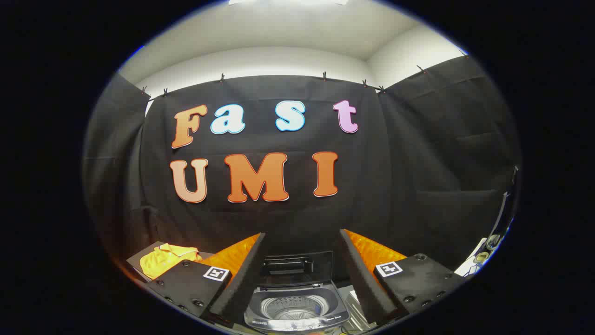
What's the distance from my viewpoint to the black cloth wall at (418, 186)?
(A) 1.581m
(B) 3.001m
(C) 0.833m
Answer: (C) 0.833m
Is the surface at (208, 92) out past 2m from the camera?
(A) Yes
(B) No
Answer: (B) No
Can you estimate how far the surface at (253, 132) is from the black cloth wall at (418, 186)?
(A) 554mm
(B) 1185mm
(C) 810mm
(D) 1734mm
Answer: (B) 1185mm
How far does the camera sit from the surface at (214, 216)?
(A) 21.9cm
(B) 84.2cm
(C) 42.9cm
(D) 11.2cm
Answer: (B) 84.2cm
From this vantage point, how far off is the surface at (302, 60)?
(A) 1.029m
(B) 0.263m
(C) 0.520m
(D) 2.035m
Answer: (A) 1.029m
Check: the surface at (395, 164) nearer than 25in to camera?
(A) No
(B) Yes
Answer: (A) No
